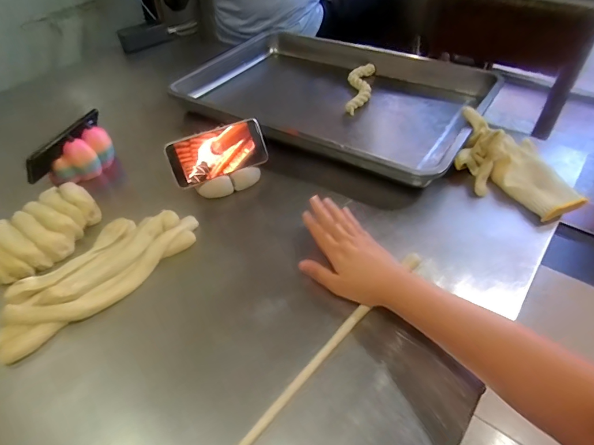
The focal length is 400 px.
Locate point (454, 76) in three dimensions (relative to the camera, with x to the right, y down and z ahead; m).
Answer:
(0.330, -0.306, 0.833)

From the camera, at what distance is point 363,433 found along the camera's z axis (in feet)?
1.253

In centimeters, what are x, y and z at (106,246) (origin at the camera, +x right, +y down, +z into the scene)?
(-26.1, 3.4, 54.5)

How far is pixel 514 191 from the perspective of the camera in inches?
23.44

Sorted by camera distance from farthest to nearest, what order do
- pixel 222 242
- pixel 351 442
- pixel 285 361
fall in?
pixel 222 242
pixel 285 361
pixel 351 442

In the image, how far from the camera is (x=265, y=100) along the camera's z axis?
3.340ft

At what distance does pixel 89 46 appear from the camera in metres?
1.546

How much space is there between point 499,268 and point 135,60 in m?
1.102

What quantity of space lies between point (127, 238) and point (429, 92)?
0.675 metres

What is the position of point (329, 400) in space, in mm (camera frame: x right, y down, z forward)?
(33, 179, 399)

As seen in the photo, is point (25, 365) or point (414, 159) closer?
point (25, 365)

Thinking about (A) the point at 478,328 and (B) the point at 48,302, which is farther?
(B) the point at 48,302

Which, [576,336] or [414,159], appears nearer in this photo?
[414,159]

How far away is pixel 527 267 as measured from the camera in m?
0.529

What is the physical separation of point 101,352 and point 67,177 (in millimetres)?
369

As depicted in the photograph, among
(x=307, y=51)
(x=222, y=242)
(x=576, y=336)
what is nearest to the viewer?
(x=222, y=242)

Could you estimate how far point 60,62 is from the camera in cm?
147.8

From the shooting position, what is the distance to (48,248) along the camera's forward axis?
1.798ft

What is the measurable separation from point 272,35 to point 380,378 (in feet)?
2.896

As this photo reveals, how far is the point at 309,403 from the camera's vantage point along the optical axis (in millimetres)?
396

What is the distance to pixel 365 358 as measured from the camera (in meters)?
0.433

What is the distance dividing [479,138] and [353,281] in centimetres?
36.0

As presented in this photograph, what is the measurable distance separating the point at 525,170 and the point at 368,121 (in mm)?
296
